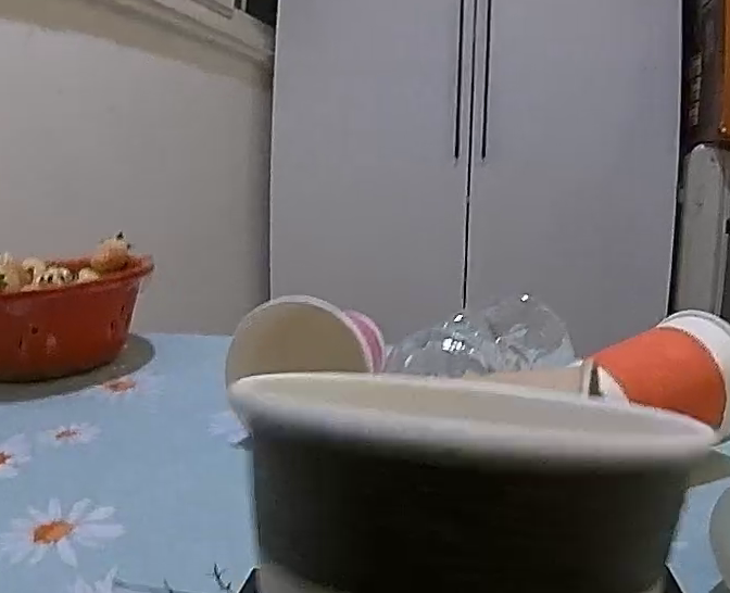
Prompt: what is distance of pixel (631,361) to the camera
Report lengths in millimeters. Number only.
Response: 282

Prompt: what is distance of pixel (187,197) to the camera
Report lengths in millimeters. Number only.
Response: 1368

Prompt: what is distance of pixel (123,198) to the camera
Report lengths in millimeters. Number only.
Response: 1143

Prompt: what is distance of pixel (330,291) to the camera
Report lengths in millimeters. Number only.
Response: 1715

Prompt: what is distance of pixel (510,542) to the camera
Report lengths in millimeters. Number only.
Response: 68

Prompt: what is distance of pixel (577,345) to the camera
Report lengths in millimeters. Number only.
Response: 1585

